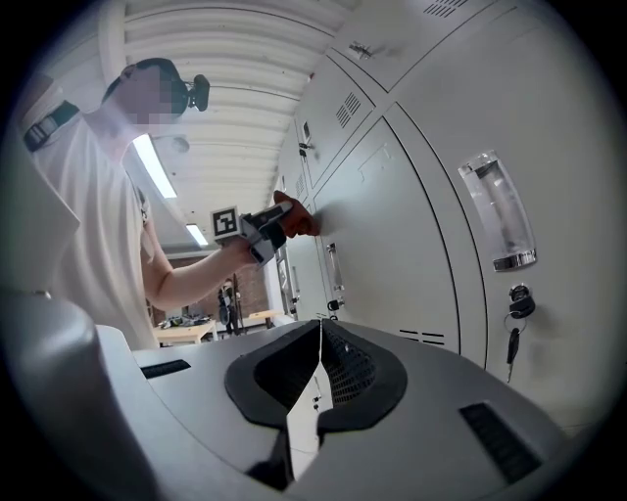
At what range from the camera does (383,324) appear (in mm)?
206

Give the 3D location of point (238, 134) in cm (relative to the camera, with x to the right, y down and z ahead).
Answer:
(-91.9, -135.9, 136.4)

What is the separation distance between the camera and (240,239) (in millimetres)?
301

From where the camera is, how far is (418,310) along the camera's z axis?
0.156 meters

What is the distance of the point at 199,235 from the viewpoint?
10.413 ft

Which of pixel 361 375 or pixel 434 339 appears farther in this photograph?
pixel 434 339

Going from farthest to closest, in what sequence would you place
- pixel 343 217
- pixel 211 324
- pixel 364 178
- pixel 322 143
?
pixel 211 324
pixel 322 143
pixel 343 217
pixel 364 178

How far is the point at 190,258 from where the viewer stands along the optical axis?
3762mm

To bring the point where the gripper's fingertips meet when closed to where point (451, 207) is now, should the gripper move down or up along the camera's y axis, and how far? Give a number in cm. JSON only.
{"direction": "up", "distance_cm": 9.6}

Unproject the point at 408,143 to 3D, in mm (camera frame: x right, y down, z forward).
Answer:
(117, -137, 148)

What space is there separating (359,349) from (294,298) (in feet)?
1.772

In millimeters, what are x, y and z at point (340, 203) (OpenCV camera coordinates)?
(48, -95, 291)

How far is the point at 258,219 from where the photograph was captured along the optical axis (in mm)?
313

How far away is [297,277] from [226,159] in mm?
2090

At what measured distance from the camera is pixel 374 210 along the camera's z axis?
0.703 feet

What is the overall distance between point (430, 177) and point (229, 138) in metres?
2.111

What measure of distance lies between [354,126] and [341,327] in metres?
0.322

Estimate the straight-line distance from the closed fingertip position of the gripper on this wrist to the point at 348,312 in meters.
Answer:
0.207

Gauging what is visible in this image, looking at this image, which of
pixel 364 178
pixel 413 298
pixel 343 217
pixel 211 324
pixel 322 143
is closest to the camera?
pixel 413 298

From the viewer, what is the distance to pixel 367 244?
0.233 metres

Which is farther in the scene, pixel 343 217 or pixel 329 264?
pixel 329 264

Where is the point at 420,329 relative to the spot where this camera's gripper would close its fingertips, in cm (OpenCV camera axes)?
(13.8, 4.8, 4.5)

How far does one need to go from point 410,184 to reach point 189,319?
3.044 metres

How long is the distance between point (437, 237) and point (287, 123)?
199.7cm

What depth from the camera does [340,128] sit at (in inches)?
10.42

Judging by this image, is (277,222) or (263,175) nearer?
(277,222)

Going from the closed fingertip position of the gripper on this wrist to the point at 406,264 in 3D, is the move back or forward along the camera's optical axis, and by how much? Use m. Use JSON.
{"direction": "forward", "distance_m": 0.067}
